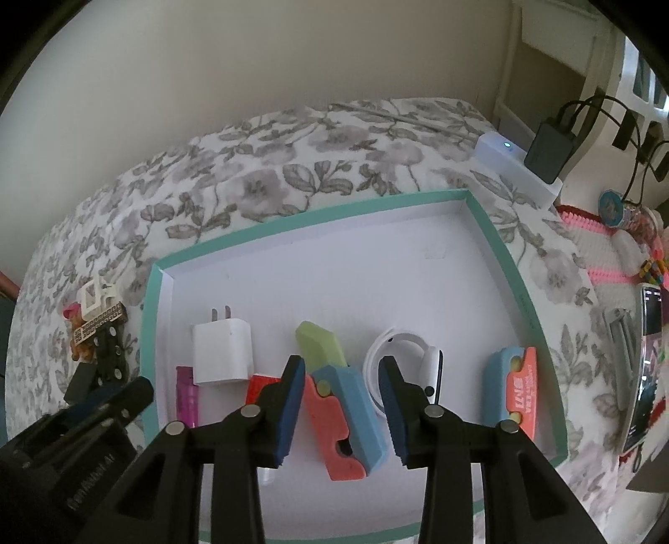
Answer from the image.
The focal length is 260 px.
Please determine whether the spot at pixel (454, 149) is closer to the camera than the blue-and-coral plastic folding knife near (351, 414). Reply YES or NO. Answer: NO.
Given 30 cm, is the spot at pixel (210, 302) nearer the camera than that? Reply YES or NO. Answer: YES.
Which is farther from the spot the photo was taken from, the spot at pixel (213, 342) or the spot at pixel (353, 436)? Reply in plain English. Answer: Of the spot at pixel (213, 342) and the spot at pixel (353, 436), the one farther from the camera is the spot at pixel (213, 342).
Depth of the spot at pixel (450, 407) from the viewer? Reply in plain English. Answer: From where the picture was taken, the spot at pixel (450, 407) is about 15 cm away.
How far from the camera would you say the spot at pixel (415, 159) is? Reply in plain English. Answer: The spot at pixel (415, 159) is at a depth of 25 cm.
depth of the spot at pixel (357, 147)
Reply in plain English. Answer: Looking through the camera, the spot at pixel (357, 147) is about 27 cm away.
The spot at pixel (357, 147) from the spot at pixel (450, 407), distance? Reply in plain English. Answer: As the crow flies, the spot at pixel (357, 147) to the spot at pixel (450, 407) is 28 cm.
